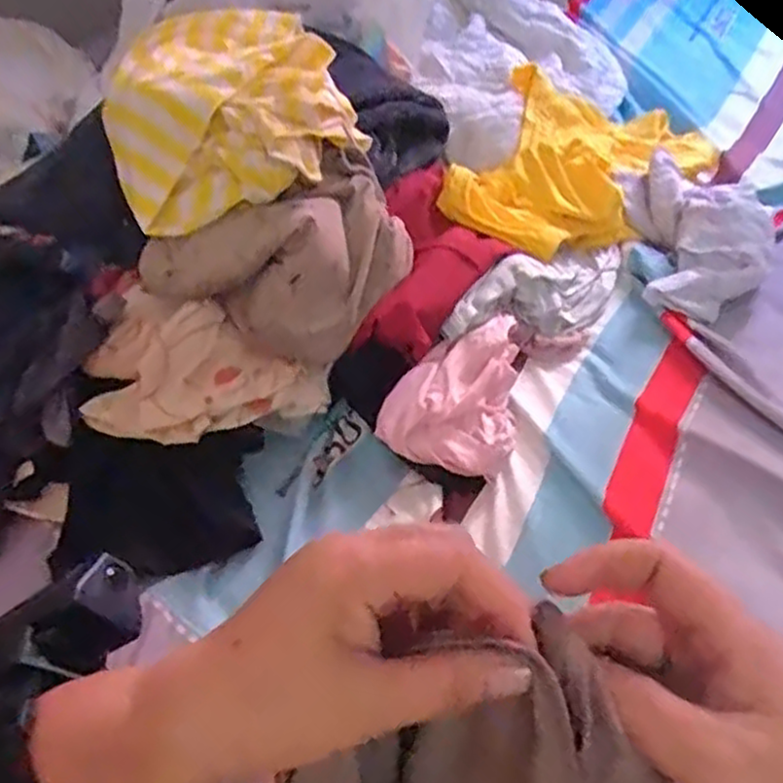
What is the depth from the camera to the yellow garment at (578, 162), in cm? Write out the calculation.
Opposite edges: (510, 78), (717, 168)
Real size across the view ~ 22.6 cm
Size in pixels = sqrt((717 - 510)**2 + (168 - 78)**2) = 226 px
Focal length ~ 740 px
Depth = focal length * real size / size in pixels = 740 * 22.6 / 226 = 74.0 cm
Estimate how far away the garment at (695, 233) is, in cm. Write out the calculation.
Opposite edges: (662, 150), (662, 308)
Real size across the view ~ 14.6 cm
Size in pixels = 308 - 150 = 158 px
Depth = focal length * real size / size in pixels = 740 * 14.6 / 158 = 68.4 cm
